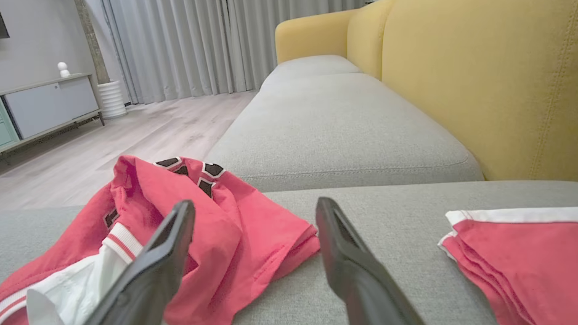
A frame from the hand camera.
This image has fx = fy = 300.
Prompt: What's the range from the camera to the garment at (226, 228)? In m, please. Digits only.
Response: 0.238

Prompt: whether point (208, 131) is farther from the viewer than the yellow backrest at (533, 60)
Response: yes

Prompt: Looking at this photo, what's the depth of point (521, 167)? In m, please. Digits only.
Response: 0.534

Prompt: does point (80, 103) sit closer to the lens than point (124, 256) does
Response: no

Prompt: need distance the garment at (226, 228) to the yellow backrest at (533, 60)
In m, please. Digits only.
Response: 0.526

